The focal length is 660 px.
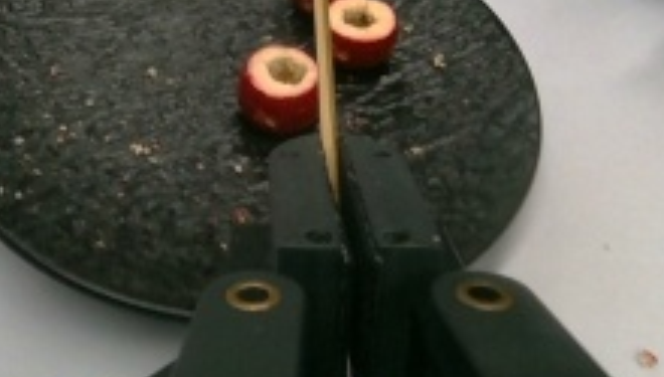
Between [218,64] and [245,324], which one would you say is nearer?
[245,324]

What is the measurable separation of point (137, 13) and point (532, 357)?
0.227m

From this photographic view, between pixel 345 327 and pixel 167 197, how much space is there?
129 millimetres

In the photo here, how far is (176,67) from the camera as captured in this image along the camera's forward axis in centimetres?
23.8

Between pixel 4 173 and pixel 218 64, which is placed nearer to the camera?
pixel 4 173

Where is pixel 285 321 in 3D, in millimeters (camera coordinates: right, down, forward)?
(-5, 14, 68)

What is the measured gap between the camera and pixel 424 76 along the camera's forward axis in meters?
0.252

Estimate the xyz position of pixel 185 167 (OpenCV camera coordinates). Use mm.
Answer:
(-48, -7, 210)

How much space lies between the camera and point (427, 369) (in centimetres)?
7.7

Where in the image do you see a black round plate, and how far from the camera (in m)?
(76, 95), 0.218 m

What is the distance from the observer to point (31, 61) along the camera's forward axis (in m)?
0.219

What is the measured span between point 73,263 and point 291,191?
0.332 ft

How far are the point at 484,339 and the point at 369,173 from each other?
3.5 centimetres

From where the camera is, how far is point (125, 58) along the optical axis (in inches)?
9.24

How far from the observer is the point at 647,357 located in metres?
0.209

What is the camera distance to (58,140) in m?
0.203

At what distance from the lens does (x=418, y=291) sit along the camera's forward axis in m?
0.078

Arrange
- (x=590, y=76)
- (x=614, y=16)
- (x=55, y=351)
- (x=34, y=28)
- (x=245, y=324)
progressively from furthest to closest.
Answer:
1. (x=614, y=16)
2. (x=590, y=76)
3. (x=34, y=28)
4. (x=55, y=351)
5. (x=245, y=324)
